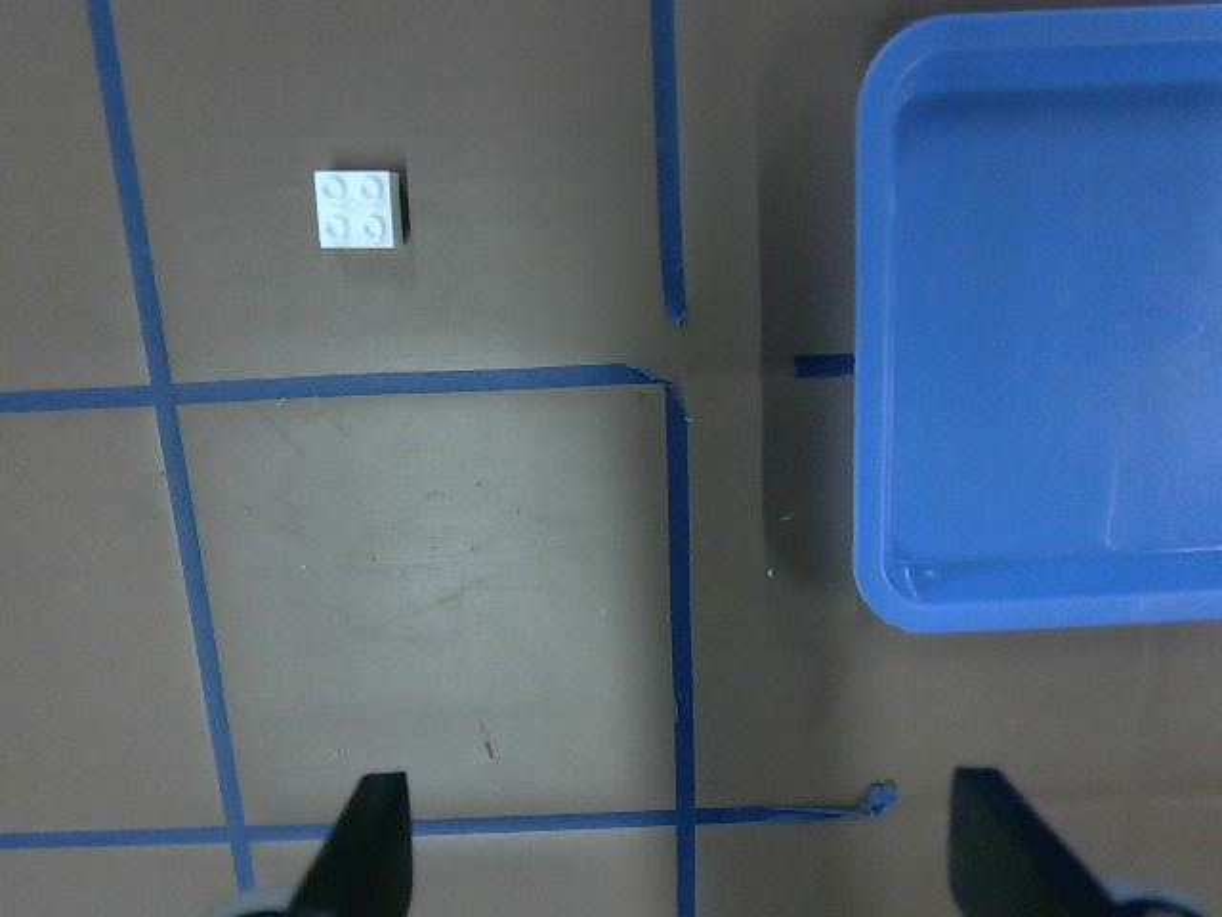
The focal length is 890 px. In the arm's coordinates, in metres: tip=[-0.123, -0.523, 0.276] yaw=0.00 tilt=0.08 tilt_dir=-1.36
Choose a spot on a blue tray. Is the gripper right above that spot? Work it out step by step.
Blue tray: pixel (1041, 148)
Going straight down, the gripper lands at: (634, 470)
Offset right in the image ≈ 0.184 m
Offset up in the image ≈ 0.144 m
Image right, in the arm's axes = (cos(yaw), sin(yaw)) = (cos(0.00), sin(0.00)) = (1.000, 0.000)
Image up, in the arm's axes = (-sin(yaw), cos(yaw)) = (0.000, 1.000)
Move = offset right · image right + offset up · image up = 0.184 · (1.000, 0.000) + 0.144 · (0.000, 1.000) = (0.184, 0.144) m
New position = tip + move = (-0.123, -0.523) + (0.184, 0.144) = (0.061, -0.379) m
Length of the move = √(0.184² + 0.144²) = 0.234 m
Lined up (within 0.02 m)? 0.234 ≥ 0.02, so no
